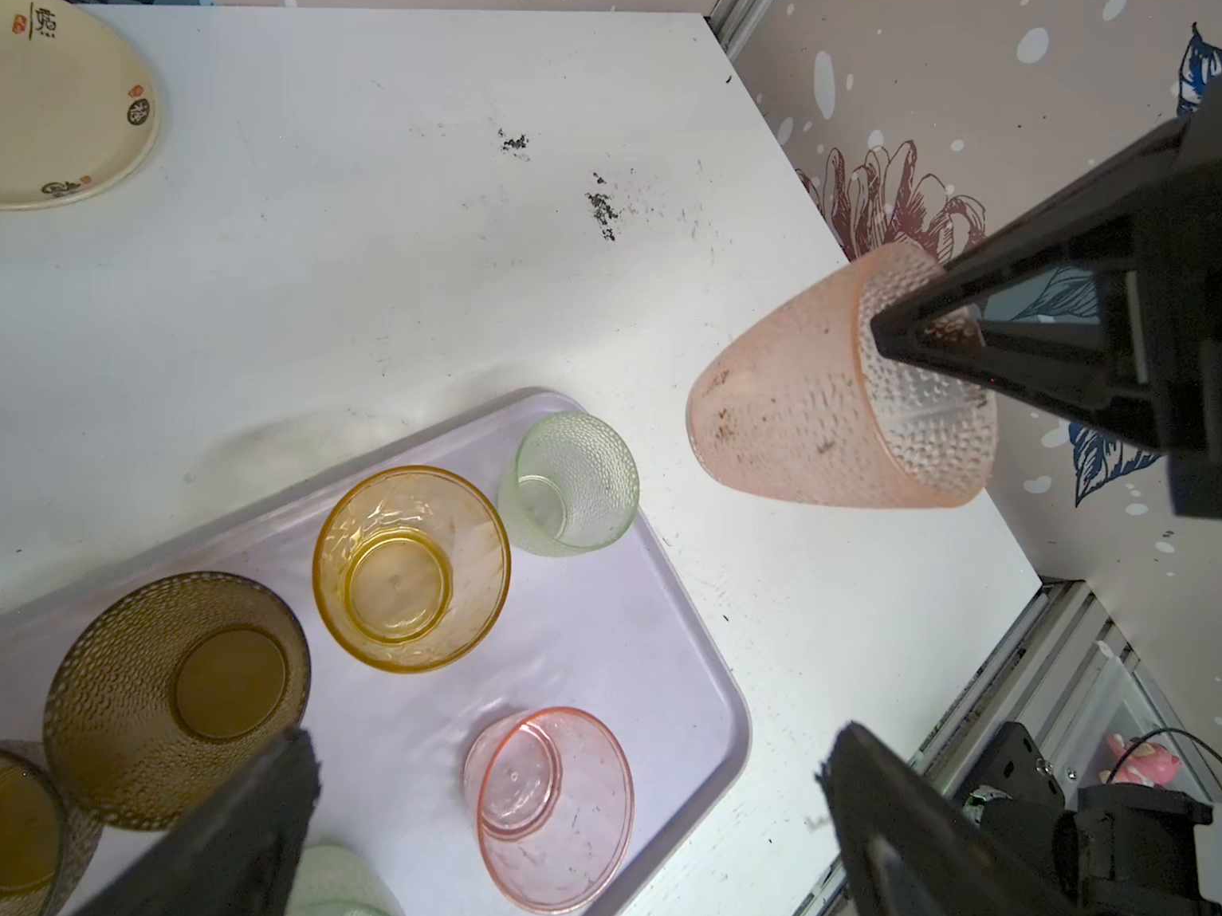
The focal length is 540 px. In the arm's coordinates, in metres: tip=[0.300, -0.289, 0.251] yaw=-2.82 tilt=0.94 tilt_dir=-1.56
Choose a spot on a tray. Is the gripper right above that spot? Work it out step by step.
Tray: at (597, 639)
Spot straight below the gripper: (402, 711)
Error right in the image ~ 0.118 m
Error up in the image ~ 0.038 m
Image right, in the arm's axes = (cos(yaw), sin(yaw)) = (cos(-2.82), sin(-2.82)) = (-0.949, -0.316)
Image up, in the arm's axes = (-sin(yaw), cos(yaw)) = (0.316, -0.949)
Move = error right * image right + error up * image up = 0.118 * (-0.949, -0.316) + 0.038 * (0.316, -0.949) = (-0.100, -0.073) m
New position = tip + move = (0.300, -0.289) + (-0.100, -0.073) = (0.200, -0.362) m
Length of the move = sqrt((-0.100)**2 + (-0.073)**2) = 0.124 m
Lined up (within 0.02 m)? 0.124 >= 0.02, so no
